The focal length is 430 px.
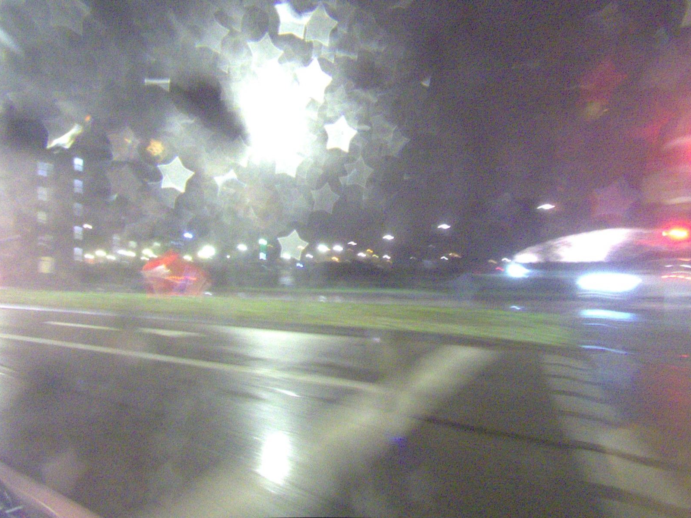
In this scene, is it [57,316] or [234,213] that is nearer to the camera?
[57,316]

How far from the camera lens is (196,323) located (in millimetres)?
10375

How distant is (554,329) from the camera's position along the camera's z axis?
28.0 ft

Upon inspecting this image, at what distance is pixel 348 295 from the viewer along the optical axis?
24275mm

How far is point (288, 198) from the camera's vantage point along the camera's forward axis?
30470 millimetres

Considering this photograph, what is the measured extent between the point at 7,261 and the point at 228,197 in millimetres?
60470

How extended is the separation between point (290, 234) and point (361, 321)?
1918 centimetres

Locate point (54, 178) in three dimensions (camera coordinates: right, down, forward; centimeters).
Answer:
(-5219, -1393, 7418)

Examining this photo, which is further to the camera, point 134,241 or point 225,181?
point 134,241

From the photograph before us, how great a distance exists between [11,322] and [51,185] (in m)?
77.1

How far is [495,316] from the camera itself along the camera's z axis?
10.2 m

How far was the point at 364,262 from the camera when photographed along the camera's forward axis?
70.9 m

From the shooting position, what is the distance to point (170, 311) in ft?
38.3

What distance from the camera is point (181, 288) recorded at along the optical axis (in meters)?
27.5

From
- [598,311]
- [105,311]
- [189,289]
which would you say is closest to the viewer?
[105,311]

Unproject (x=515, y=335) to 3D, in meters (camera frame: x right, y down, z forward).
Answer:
(2.96, 1.30, 7.73)

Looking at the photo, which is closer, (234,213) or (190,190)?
(190,190)

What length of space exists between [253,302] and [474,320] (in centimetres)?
795

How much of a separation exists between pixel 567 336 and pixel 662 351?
1.38 m

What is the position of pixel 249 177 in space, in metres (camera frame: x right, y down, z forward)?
(-6.81, -5.62, 30.04)

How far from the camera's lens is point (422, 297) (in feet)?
73.9

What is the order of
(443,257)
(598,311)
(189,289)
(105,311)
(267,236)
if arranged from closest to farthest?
1. (105,311)
2. (598,311)
3. (189,289)
4. (267,236)
5. (443,257)

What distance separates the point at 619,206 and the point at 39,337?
76961mm
